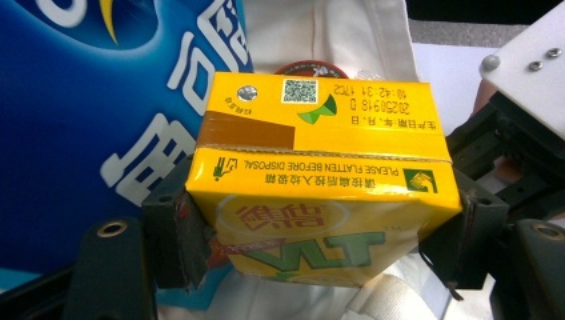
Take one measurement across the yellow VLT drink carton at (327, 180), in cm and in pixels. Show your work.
Physical span: about 6.7 cm
Edge pixels: (190, 173), (457, 188)
Span in the image = sqrt((457 - 190)^2 + (188 - 173)^2) = 267 px
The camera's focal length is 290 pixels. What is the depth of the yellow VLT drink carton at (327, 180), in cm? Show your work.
Depth = focal length * physical span / span in the image = 290 * 6.7 / 267 = 7.3 cm
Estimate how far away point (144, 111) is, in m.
0.10
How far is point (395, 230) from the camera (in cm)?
8.1
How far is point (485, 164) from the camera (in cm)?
17.6
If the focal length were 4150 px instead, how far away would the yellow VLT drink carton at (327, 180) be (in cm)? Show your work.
Depth = focal length * physical span / span in the image = 4150 * 6.7 / 267 = 104.1 cm
